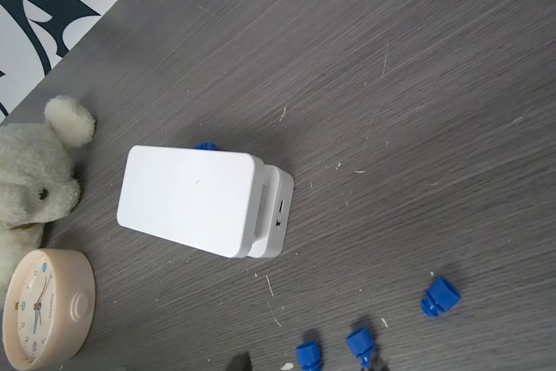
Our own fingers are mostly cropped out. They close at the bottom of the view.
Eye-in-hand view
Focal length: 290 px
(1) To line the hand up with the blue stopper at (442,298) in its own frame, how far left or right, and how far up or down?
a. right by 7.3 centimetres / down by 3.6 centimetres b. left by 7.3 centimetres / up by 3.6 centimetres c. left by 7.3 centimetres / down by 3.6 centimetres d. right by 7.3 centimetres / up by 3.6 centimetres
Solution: a
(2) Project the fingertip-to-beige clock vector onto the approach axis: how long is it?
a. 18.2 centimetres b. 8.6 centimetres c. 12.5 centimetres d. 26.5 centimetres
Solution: a
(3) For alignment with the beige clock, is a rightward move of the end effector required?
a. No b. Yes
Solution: a
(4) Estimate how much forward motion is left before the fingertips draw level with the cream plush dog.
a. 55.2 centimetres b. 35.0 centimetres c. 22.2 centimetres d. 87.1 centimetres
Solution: c
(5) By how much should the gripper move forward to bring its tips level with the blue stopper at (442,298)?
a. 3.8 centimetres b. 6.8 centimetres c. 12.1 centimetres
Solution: b
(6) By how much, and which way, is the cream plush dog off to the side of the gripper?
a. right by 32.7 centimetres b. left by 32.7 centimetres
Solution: b
